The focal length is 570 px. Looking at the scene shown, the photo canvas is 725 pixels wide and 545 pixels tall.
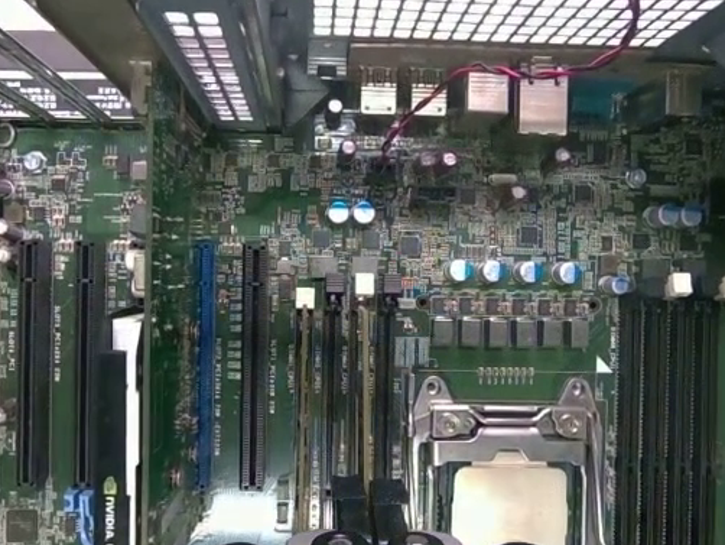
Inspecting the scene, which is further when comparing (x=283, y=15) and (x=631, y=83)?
(x=631, y=83)

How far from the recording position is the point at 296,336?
8.36 inches

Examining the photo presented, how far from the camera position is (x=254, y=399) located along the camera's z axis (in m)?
0.211

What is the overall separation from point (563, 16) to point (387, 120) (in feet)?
0.220

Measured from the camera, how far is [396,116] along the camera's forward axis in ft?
0.690

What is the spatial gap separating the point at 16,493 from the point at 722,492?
271 millimetres

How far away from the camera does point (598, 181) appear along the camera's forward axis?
8.94 inches

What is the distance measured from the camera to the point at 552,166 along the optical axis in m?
0.223

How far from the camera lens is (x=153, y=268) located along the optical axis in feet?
0.475

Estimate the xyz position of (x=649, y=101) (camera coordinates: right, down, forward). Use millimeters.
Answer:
(104, -62, 215)

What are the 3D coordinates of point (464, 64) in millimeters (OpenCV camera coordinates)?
(34, -70, 197)

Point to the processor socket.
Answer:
(504, 492)

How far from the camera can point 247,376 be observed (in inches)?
8.29

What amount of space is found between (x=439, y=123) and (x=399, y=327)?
77mm

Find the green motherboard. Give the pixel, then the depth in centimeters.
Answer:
(550, 217), 22.5 centimeters

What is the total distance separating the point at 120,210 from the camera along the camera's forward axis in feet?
0.690

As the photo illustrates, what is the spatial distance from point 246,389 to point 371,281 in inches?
2.46

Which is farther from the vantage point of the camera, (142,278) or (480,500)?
(480,500)

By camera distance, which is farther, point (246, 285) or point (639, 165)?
point (639, 165)
